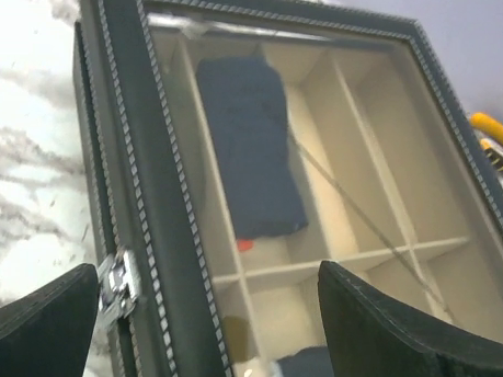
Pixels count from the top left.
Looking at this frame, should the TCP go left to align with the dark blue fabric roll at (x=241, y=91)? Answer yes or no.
No.

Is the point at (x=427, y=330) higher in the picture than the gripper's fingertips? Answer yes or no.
No.

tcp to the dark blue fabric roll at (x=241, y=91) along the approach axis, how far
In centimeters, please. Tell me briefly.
About 14.9 cm, forward only.

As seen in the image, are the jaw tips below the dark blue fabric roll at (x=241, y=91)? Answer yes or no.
Yes.

